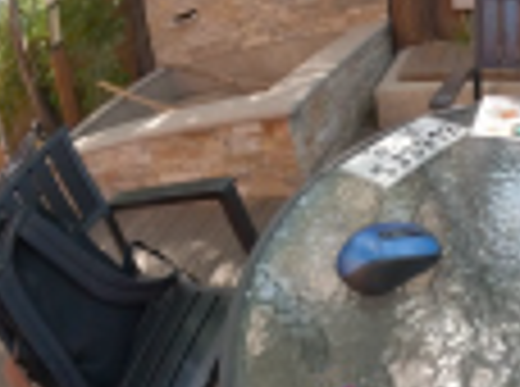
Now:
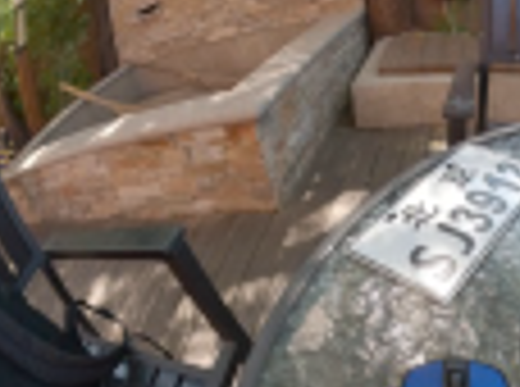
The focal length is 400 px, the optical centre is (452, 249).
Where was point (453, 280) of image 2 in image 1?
[393, 178]
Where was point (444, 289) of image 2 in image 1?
[387, 183]
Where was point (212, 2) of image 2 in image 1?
[246, 11]
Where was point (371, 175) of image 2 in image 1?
hidden
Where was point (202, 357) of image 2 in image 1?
hidden
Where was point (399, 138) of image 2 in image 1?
hidden
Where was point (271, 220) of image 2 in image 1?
hidden
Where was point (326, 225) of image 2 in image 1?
hidden
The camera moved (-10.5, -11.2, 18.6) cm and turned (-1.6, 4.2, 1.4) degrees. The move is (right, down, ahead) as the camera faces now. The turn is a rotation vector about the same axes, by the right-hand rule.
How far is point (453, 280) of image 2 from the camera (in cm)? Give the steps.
Match in image 1: (393, 178)
Lens distortion: small
Corrected for the turn = (393, 178) rotated by (1.6, -4.2, -1.4) degrees = (360, 167)
Parallax in y = 167 - 280 = -113 px
Pixels from centre = 167 - 249 = -82 px
Depth = (focal length * move down - pixels from centre * move ahead) / parallax = (400 * (-11.2) - (-82) * 18.6) / (-113) = (-4480 - (-1525.2)) / (-113) = -2954.8 / (-113) = 26.1 cm
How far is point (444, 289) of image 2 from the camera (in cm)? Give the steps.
Match in image 1: (387, 183)
Lens distortion: small
Corrected for the turn = (387, 183) rotated by (1.6, -4.2, -1.4) degrees = (354, 172)
Parallax in y = 172 - 289 = -117 px
Pixels from centre = 172 - 249 = -77 px
Depth = (focal length * move down - pixels from centre * move ahead) / parallax = (400 * (-11.2) - (-77) * 18.6) / (-117) = (-4480 - (-1432.2)) / (-117) = -3047.8 / (-117) = 26.0 cm
